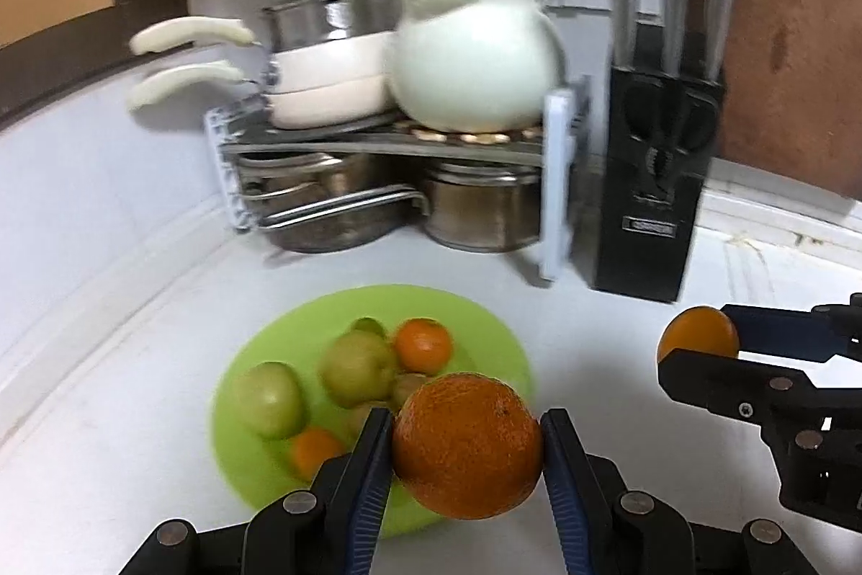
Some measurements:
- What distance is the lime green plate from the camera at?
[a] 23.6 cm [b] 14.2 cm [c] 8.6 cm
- a
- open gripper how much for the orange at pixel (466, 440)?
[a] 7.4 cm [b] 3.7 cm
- b
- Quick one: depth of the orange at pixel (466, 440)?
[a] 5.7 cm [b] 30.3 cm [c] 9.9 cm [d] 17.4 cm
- c
